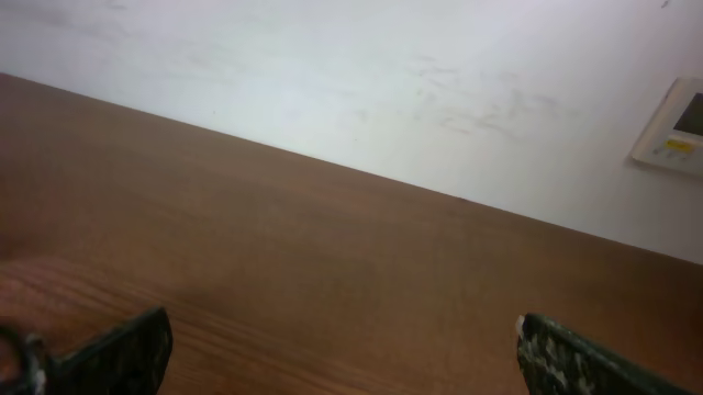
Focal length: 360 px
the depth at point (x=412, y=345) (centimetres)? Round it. ~32 centimetres.
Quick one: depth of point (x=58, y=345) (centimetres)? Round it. ~25 centimetres.
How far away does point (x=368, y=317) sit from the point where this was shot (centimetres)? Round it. ~34 centimetres.
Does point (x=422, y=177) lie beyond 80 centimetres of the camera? No.
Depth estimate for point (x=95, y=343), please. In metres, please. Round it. ~0.07 metres.
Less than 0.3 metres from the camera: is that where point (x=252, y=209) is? No.
